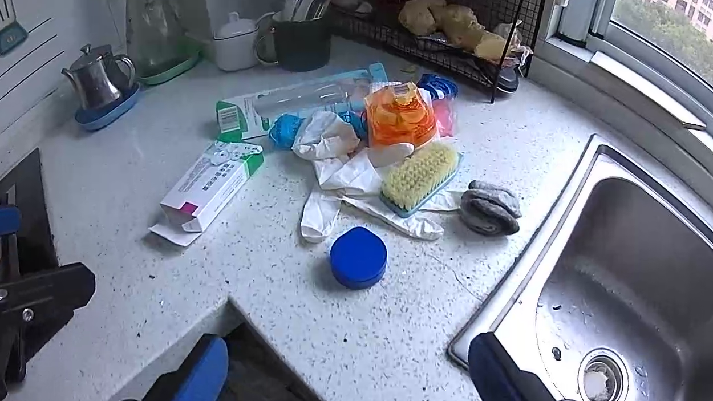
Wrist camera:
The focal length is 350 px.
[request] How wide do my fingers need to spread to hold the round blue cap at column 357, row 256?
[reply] 0.047 metres
